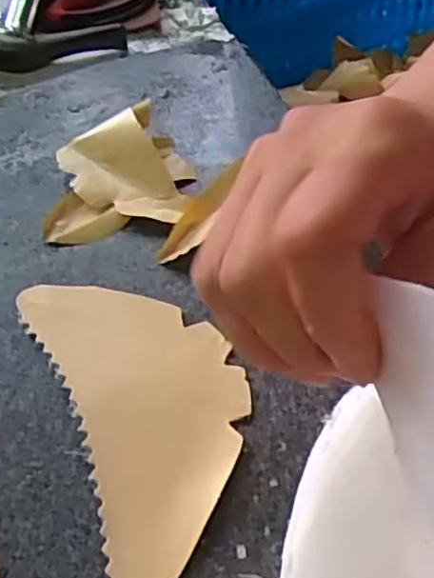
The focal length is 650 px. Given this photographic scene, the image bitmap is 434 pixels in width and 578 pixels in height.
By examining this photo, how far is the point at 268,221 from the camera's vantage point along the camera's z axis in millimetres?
166

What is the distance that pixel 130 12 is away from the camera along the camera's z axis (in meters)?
0.478

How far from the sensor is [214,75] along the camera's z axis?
414mm

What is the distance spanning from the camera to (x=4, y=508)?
0.855 ft

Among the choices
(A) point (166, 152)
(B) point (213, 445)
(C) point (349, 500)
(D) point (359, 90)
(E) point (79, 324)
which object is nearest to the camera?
(C) point (349, 500)

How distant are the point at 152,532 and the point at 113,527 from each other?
0.015m

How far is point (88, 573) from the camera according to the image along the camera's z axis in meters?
0.247

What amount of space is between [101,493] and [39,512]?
0.084ft

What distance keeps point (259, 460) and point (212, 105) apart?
22.6 centimetres

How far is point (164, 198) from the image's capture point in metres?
0.346

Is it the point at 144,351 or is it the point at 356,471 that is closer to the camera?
the point at 356,471

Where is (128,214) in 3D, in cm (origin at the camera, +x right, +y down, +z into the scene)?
(-4.6, -3.9, 33.7)

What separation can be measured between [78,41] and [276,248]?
353 millimetres

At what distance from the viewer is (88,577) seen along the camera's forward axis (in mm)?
246

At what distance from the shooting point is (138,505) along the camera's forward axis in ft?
0.838

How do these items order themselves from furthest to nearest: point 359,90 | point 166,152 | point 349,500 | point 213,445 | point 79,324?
point 359,90 → point 166,152 → point 79,324 → point 213,445 → point 349,500

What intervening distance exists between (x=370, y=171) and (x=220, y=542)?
160 mm

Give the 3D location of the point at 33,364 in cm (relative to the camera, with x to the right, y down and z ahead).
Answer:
(-8.3, 3.4, 29.7)

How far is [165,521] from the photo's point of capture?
25.2 centimetres

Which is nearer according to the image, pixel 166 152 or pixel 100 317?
pixel 100 317

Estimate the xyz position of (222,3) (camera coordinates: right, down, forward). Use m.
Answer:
(0.006, -0.303, 0.676)

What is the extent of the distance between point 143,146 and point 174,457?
0.567 feet

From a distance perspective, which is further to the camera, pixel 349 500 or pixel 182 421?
pixel 182 421
